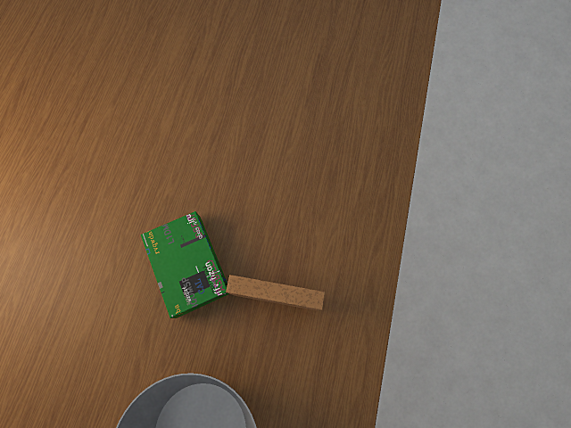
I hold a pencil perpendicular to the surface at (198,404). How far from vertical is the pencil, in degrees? 0 degrees
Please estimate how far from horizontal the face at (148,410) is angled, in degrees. 72 degrees
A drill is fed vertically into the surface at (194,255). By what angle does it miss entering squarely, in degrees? 0 degrees
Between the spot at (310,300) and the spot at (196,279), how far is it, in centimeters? 16.9 cm
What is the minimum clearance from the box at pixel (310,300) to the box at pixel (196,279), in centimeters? 0.4 cm
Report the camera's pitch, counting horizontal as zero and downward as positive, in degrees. 74 degrees
